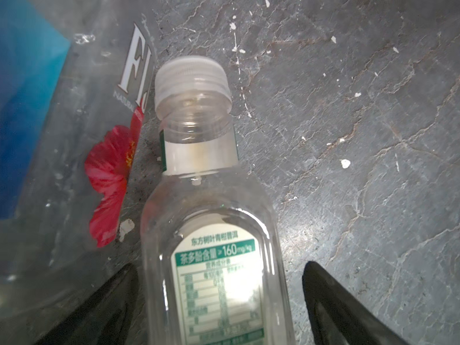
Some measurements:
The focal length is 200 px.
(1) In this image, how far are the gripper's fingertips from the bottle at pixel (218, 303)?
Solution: I estimate 2.7 cm.
